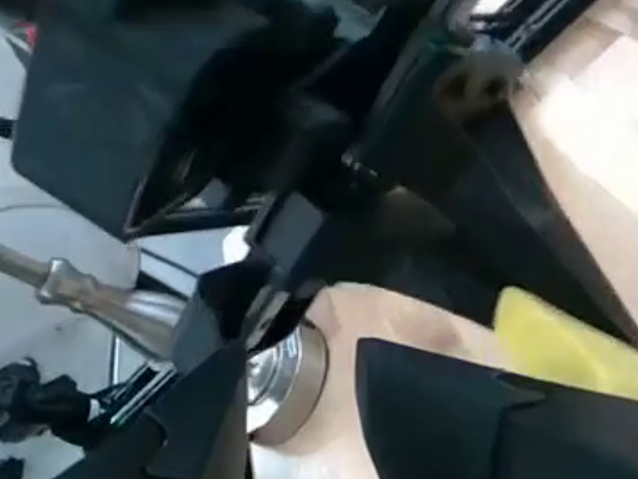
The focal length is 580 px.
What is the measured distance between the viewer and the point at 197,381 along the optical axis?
0.08 m

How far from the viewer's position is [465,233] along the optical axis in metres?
0.15

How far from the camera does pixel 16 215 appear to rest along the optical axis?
0.41 metres

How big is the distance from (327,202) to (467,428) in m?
0.10

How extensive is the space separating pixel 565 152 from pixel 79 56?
1.388 ft

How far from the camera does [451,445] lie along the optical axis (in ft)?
0.23

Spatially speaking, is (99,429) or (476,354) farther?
(99,429)

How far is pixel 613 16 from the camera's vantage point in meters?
0.51

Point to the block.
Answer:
(570,351)

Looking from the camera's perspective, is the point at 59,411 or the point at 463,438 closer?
the point at 463,438

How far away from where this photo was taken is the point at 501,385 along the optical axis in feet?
0.25

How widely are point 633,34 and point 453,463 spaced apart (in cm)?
50.2

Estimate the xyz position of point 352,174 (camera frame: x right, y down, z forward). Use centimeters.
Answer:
(0.8, -1.7, 15.5)

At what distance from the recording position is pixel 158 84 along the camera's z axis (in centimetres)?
11.8

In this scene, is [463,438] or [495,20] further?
[495,20]

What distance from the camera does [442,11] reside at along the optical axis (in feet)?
0.46

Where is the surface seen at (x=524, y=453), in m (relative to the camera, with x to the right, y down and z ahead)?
(0.022, 0.023, 0.064)

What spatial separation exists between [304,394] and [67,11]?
0.44 metres
